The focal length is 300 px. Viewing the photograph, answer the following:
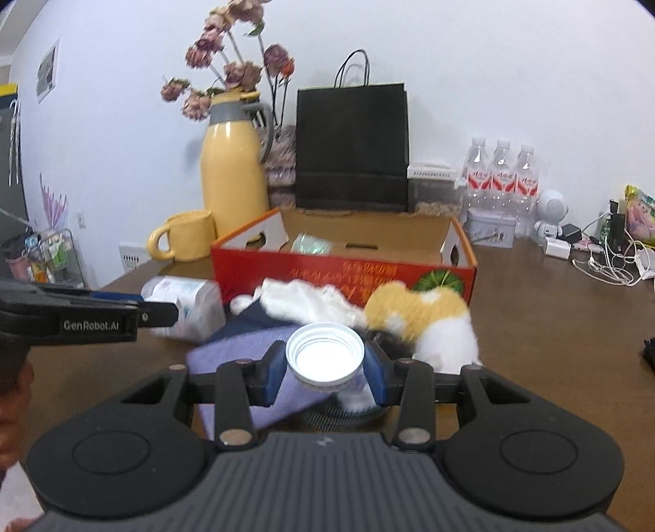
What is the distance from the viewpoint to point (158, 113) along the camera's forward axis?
2.816ft

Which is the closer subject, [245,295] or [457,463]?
[457,463]

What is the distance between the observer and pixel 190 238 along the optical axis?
1.714 ft

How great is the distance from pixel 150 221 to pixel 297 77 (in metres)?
0.789

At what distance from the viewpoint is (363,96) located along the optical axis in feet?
1.868

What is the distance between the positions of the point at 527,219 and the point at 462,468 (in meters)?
0.746

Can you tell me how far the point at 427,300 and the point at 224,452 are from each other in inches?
9.83

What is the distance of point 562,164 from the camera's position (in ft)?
1.818

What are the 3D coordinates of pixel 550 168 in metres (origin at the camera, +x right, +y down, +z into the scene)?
(0.551, -0.258, 0.571)

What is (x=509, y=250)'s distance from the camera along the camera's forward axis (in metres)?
0.554

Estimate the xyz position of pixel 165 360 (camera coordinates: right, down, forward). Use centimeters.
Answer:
(-16.9, 9.1, 27.9)

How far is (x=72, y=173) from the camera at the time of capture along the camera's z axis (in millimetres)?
1153

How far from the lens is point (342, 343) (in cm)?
14.1

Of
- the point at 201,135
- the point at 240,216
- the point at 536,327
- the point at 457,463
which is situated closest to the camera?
the point at 457,463

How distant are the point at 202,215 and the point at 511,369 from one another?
584 mm

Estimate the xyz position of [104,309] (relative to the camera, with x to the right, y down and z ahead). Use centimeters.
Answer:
(-10.1, 1.6, 11.1)

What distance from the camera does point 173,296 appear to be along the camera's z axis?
10.90 inches

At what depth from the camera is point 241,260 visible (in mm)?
374

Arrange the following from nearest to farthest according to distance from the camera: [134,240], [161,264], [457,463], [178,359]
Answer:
1. [457,463]
2. [178,359]
3. [161,264]
4. [134,240]

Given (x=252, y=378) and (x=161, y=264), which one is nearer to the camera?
(x=252, y=378)

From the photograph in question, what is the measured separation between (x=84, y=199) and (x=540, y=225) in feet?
6.159

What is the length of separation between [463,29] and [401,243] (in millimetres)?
572

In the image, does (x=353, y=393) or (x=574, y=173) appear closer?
(x=353, y=393)
